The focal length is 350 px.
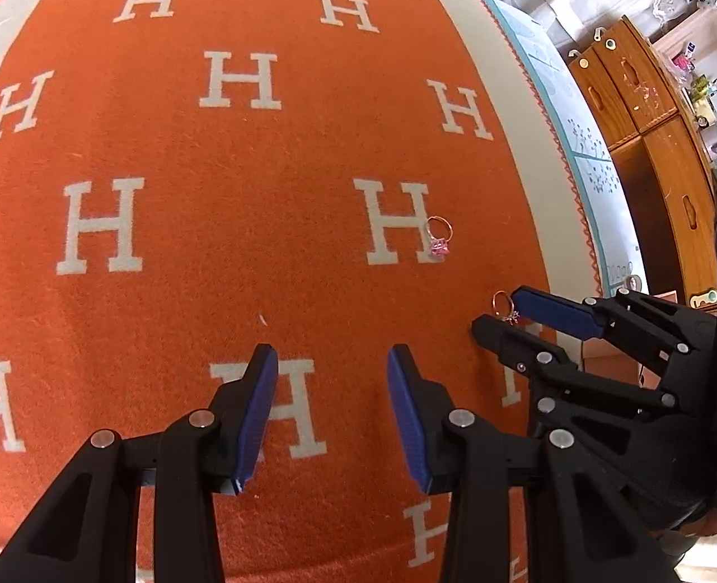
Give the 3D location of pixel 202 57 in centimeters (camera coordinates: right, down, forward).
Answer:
(-9.1, -13.7, 15.4)

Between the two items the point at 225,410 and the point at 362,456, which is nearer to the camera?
the point at 225,410

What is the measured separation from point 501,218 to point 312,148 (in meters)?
0.13

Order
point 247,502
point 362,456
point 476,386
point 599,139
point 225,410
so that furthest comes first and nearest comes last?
point 599,139
point 476,386
point 362,456
point 247,502
point 225,410

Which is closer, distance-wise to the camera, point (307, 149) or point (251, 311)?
point (251, 311)

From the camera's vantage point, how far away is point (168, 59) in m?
0.15

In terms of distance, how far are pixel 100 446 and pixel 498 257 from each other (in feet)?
0.70

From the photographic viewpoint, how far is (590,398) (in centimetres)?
10.9

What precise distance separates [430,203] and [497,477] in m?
0.16

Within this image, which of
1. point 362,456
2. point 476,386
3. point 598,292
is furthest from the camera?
point 598,292

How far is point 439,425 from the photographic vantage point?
3.23 inches

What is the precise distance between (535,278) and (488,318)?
0.07 meters

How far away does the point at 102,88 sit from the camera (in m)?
0.13

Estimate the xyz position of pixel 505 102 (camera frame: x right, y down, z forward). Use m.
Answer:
(0.126, -0.153, 0.236)

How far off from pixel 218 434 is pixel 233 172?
0.403 ft

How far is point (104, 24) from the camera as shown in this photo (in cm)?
13.1

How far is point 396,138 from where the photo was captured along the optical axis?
0.19 m

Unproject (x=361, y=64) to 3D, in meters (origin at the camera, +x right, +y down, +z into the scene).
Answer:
(0.004, -0.148, 0.191)

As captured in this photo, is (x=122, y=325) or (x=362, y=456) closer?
(x=122, y=325)

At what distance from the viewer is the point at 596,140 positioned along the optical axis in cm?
29.8

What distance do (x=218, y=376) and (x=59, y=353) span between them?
0.08 metres

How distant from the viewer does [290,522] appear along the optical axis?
0.14 metres

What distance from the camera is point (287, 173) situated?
0.16 metres
